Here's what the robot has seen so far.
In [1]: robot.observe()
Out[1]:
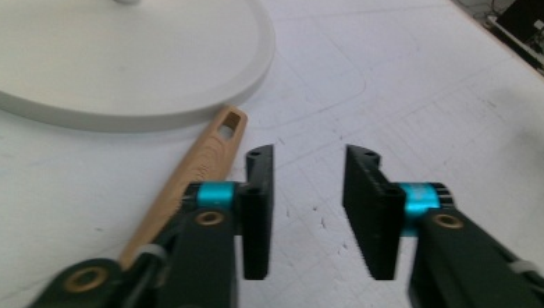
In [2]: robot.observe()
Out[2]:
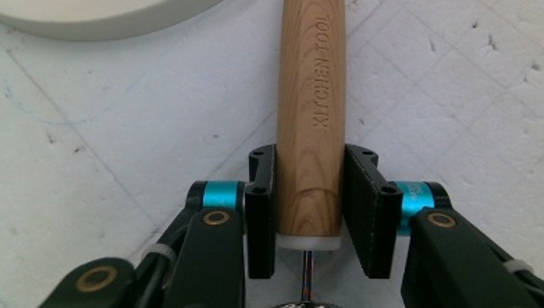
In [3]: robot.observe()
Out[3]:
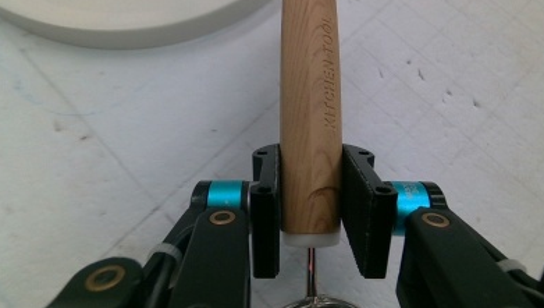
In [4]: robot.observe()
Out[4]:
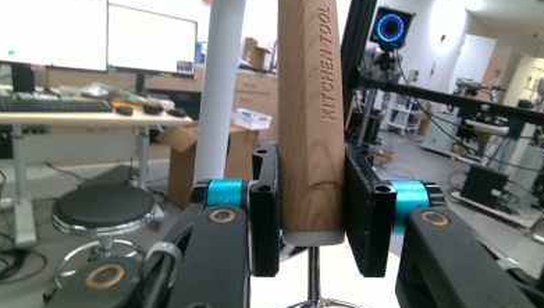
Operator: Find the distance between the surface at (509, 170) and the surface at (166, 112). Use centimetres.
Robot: 318.0 centimetres
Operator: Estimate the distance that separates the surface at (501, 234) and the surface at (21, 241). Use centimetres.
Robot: 320.5 centimetres
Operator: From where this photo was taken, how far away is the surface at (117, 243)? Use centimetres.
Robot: 135.1 centimetres
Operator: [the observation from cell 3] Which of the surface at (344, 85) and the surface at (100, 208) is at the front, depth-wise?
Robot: The surface at (100, 208)
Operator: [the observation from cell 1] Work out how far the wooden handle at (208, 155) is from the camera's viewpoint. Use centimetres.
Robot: 14.8 centimetres
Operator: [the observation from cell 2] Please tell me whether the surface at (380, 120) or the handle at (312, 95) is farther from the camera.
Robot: The surface at (380, 120)
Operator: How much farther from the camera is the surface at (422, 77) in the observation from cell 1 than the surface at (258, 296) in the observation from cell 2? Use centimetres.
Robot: 19.9 centimetres
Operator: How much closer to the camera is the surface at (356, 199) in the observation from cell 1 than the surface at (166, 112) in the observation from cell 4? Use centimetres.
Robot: 148.9 centimetres
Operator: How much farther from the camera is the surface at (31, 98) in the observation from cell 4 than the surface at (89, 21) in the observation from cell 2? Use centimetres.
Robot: 120.0 centimetres
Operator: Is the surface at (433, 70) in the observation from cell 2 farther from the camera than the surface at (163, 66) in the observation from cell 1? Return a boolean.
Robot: False
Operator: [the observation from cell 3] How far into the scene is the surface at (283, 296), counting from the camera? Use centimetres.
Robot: 11.6 centimetres
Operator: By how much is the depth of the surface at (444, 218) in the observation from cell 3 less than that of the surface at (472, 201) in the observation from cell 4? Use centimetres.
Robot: 275.7 centimetres
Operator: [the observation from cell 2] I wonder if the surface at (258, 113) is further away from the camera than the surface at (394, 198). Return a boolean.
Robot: True
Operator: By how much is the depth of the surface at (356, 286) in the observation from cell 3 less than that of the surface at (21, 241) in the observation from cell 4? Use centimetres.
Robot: 125.2 centimetres
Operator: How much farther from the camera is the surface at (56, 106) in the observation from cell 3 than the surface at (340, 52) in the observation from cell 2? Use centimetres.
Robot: 5.4 centimetres
